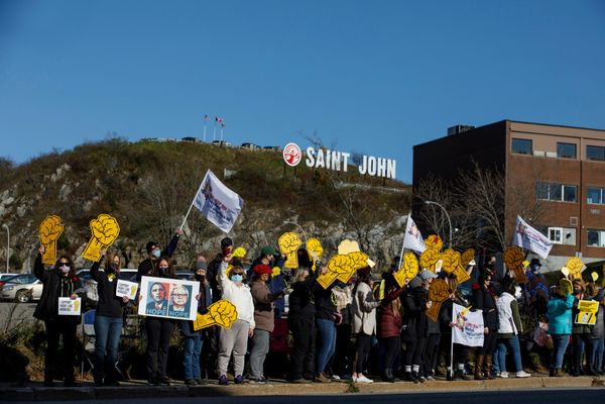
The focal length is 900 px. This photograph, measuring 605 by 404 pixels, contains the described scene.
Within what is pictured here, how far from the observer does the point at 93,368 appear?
1420 cm

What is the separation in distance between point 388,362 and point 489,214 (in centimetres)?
4674

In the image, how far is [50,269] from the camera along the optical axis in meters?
13.4

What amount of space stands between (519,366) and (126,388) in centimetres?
849

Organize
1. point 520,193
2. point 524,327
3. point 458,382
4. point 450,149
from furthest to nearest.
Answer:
1. point 450,149
2. point 520,193
3. point 524,327
4. point 458,382

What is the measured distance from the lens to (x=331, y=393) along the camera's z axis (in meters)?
14.7

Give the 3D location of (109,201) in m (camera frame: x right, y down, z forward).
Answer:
(-16.85, -0.04, 78.50)

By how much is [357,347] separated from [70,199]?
67993 mm

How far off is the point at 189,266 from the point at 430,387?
44.5 m

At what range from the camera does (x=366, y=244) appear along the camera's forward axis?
60500 mm

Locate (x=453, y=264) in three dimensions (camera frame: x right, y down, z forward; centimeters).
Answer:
(293, 121, 1750)

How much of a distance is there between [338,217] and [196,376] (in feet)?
183

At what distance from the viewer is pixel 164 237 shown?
202 feet

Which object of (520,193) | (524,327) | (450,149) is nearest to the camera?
(524,327)

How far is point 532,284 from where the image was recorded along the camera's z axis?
2119 cm

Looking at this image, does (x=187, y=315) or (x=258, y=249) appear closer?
(x=187, y=315)

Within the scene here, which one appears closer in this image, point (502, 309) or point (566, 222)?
point (502, 309)

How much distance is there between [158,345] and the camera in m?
13.9

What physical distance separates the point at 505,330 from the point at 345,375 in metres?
3.50

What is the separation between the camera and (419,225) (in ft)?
234

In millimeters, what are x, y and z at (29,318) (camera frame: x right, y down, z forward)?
(-4750, 2028, 15672)

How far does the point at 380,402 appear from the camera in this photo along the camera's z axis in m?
12.7

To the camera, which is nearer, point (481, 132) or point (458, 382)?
point (458, 382)
